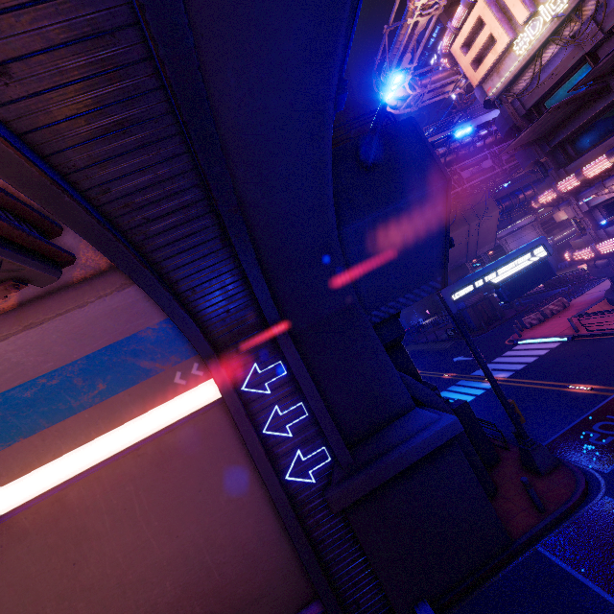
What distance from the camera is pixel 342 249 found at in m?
10.6

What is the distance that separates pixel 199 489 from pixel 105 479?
2.59 meters

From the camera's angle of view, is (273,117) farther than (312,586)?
No

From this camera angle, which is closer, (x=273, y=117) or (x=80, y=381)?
(x=273, y=117)

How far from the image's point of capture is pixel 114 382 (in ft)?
27.8

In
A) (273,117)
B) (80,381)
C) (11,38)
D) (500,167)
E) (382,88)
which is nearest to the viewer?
(11,38)

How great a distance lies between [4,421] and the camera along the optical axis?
7.61 metres

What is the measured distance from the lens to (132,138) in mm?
4094

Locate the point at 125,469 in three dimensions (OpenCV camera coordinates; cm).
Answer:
(-520, 465, 878)

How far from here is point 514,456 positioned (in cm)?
1234

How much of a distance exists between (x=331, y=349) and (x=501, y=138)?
35.0m

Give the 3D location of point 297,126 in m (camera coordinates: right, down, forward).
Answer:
(-0.18, -3.57, 6.05)

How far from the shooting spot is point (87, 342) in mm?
7430

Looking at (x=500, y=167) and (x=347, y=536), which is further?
(x=500, y=167)

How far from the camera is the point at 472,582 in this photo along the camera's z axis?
8484mm

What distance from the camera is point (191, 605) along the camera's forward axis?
8.45 metres

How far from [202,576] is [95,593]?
2.68 m

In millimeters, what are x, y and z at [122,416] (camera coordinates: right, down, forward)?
(-5250, 3122, 8727)

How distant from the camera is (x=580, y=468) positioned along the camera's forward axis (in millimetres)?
10430

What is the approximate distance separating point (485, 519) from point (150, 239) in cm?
1153

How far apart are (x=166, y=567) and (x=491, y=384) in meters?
12.0

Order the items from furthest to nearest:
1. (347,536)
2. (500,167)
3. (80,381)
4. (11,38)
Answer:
(500,167)
(347,536)
(80,381)
(11,38)

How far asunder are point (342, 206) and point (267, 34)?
20.6ft
